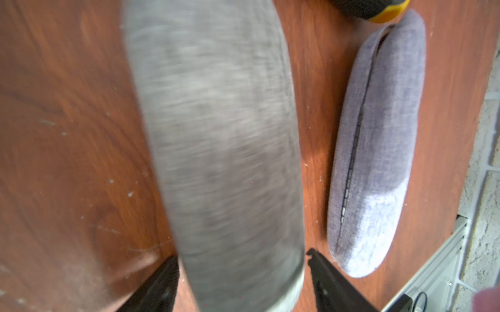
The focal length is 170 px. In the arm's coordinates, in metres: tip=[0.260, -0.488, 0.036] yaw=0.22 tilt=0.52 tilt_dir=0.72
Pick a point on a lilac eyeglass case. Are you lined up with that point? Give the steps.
Lilac eyeglass case: at (379, 148)
Going straight down, the gripper lands at: (235, 237)
Offset right in the picture ~ 0.073 m
Offset up in the picture ~ 0.053 m
Picture right, in the arm's axes = (cos(yaw), sin(yaw)) = (cos(0.22), sin(0.22)) = (0.976, 0.218)
Picture up, in the arm's axes = (-sin(yaw), cos(yaw)) = (-0.218, 0.976)
Move = offset right * picture right + offset up * picture up = 0.073 * (0.976, 0.218) + 0.053 * (-0.218, 0.976) = (0.060, 0.068) m
Goal = tip + move = (0.260, -0.488) + (0.060, 0.068) = (0.320, -0.420) m
Distance to move = sqrt(0.060**2 + 0.068**2) = 0.091 m
Lined up (within 0.02 m)? 0.091 >= 0.02, so no
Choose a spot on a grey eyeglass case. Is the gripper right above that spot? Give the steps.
Grey eyeglass case: at (216, 135)
Going straight down, the gripper lands at: (235, 237)
Offset right in the picture ~ -0.018 m
Offset up in the picture ~ 0.063 m
Picture right, in the arm's axes = (cos(yaw), sin(yaw)) = (cos(0.22), sin(0.22)) = (0.976, 0.218)
Picture up, in the arm's axes = (-sin(yaw), cos(yaw)) = (-0.218, 0.976)
Move = offset right * picture right + offset up * picture up = -0.018 * (0.976, 0.218) + 0.063 * (-0.218, 0.976) = (-0.031, 0.058) m
Goal = tip + move = (0.260, -0.488) + (-0.031, 0.058) = (0.229, -0.430) m
Distance to move = sqrt((-0.031)**2 + 0.058**2) = 0.066 m
Lined up (within 0.02 m)? 0.066 >= 0.02, so no
